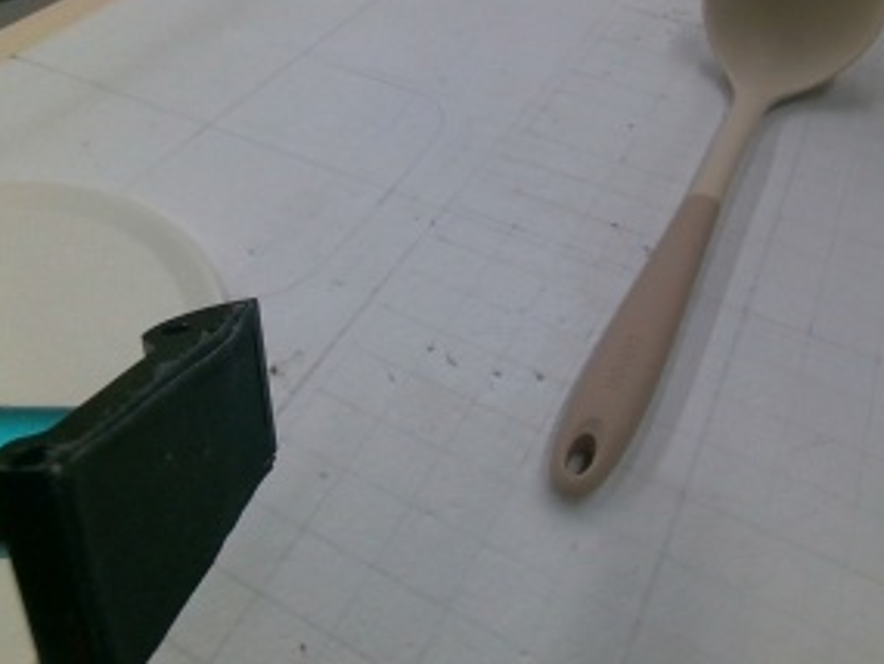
Does the wooden handle stay within the width that fits between gripper fingers opened to 1cm?
Answer: Nope
If the camera stays put, does the wooden handle need to go right or left to end up horizontally centred?
Answer: Left
